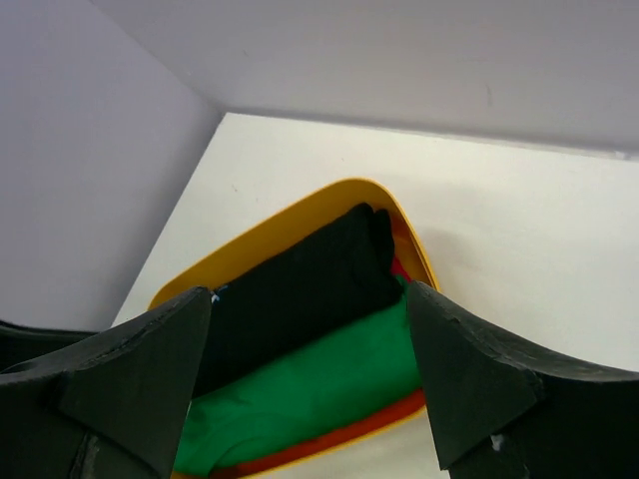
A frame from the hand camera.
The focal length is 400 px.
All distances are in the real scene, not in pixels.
- How distant is point (249, 268) from point (247, 282)? A rough figure will do.
- 50 millimetres.
- How distant is point (210, 405) from point (273, 56)? A rough figure will do.
- 384 millimetres.
- How distant is point (63, 267) from point (517, 137)? A rough figure will do.
- 649 millimetres.
- From this vantage point, how far off is point (247, 282)? A rough figure will do.
- 385 millimetres.
- Is point (249, 268) at less than 1000 millimetres from the camera? Answer yes or no.
- Yes.
